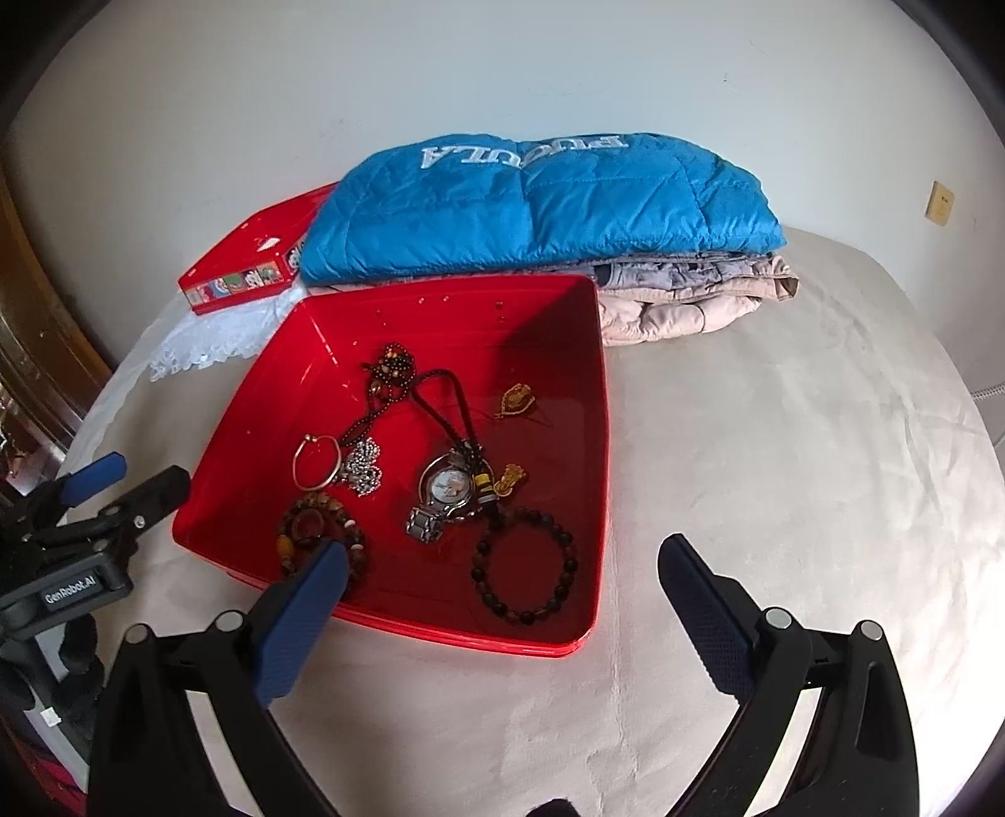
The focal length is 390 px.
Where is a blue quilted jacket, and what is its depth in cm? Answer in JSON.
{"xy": [465, 202], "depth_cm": 29.5}
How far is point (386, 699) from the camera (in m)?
0.168
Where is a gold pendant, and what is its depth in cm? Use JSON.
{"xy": [514, 475], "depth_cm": 24.0}
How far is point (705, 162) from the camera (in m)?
0.273
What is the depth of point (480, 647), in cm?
16.4
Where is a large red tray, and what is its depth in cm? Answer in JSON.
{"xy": [500, 330], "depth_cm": 30.6}
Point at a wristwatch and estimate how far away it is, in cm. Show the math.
Position in the image: (445, 483)
Endpoints: (408, 519), (471, 475)
Size in pixels = sqrt((471 - 408)**2 + (519 - 475)**2) = 77 px
Actual size ~ 4.8 cm
Distance = focal length * actual size / size in pixels = 390 * 4.8 / 77 = 24.3 cm
